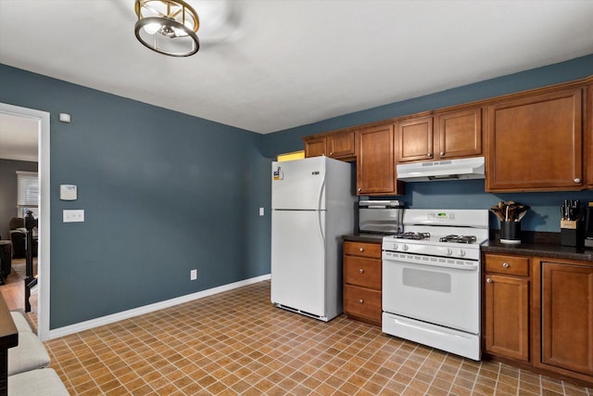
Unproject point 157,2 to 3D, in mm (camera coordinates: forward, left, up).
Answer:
(1701, 800, 1129)

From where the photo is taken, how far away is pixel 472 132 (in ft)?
8.79

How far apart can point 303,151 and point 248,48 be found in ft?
8.05

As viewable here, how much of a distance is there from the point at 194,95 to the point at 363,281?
106 inches

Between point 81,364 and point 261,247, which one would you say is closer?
point 81,364

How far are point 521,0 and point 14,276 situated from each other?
24.7 feet

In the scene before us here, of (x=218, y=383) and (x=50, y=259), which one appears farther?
(x=50, y=259)

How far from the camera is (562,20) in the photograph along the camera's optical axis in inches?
75.0

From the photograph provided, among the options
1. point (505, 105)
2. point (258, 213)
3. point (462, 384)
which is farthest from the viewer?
point (258, 213)

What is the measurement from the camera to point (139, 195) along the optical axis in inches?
133

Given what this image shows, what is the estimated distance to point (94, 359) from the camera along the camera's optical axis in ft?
7.81

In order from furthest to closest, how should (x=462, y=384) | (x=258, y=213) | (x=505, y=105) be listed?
1. (x=258, y=213)
2. (x=505, y=105)
3. (x=462, y=384)

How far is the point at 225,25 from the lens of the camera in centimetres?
196

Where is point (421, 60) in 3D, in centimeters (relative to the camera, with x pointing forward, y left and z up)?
(244, -103, 114)

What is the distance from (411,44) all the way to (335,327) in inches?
104

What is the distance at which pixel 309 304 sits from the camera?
325cm

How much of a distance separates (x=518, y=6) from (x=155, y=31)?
2189 millimetres

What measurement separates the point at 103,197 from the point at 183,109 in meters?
1.39

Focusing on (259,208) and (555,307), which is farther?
(259,208)

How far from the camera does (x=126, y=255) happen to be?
3264 millimetres

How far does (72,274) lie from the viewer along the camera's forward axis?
9.43ft

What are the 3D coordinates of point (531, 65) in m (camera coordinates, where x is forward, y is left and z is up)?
(2.51, -2.00, 1.13)

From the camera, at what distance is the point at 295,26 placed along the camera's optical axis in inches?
77.9
